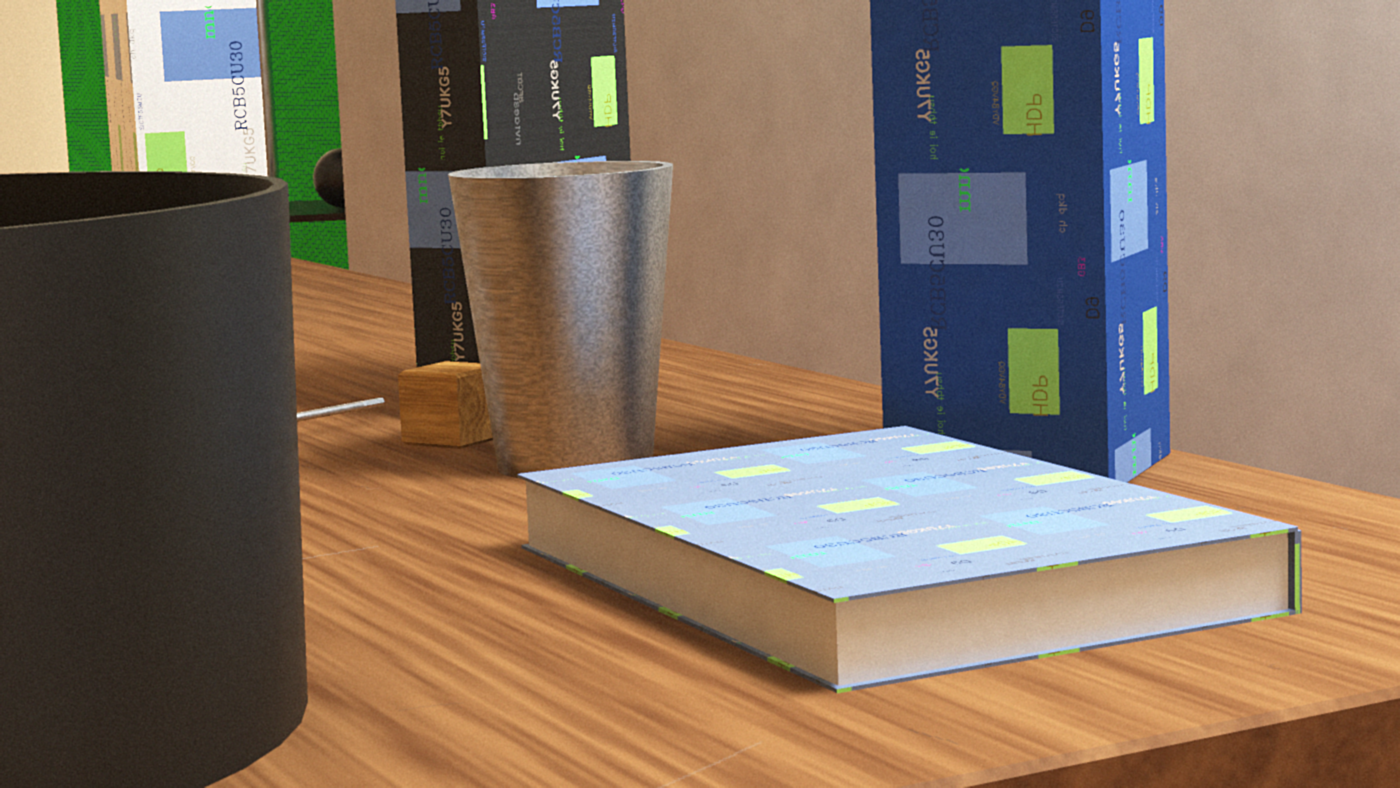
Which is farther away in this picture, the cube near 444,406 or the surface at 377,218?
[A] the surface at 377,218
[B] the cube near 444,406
[A] the surface at 377,218
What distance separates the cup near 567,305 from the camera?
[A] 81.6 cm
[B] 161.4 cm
[A] 81.6 cm
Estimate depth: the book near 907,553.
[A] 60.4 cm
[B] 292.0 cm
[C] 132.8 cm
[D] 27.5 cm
[A] 60.4 cm
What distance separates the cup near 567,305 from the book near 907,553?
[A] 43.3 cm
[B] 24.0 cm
[B] 24.0 cm
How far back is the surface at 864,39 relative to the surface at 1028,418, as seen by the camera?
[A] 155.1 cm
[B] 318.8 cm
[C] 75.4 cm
[C] 75.4 cm
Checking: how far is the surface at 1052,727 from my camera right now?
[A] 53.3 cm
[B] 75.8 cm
[A] 53.3 cm
